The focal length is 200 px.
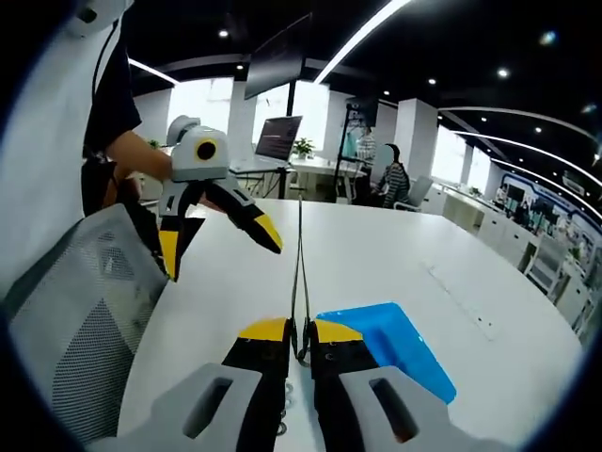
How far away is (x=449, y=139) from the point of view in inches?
152.99

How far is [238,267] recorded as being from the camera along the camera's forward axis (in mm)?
363

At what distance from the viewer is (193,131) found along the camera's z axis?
18.0cm

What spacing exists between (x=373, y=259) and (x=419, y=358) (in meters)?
0.293

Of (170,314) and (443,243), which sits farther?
(443,243)

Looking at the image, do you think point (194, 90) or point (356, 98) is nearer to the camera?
point (356, 98)

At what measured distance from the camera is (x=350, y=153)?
189.8 cm

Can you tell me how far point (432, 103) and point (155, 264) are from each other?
515.5 cm

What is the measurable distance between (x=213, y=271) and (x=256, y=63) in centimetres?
118.5

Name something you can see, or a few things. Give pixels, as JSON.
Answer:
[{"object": "mesh chair", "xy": [86, 321]}]

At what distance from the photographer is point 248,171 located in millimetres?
736

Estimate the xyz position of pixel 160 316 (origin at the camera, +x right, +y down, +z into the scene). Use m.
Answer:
(-0.209, 0.127, 0.216)

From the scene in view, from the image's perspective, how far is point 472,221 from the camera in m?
2.271

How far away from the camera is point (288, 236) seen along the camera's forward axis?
50.9 centimetres

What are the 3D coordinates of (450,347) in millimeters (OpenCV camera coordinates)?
(240, 189, 214)

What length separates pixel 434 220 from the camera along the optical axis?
86.3cm

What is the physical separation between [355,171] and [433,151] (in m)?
2.899

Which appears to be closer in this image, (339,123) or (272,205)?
(272,205)
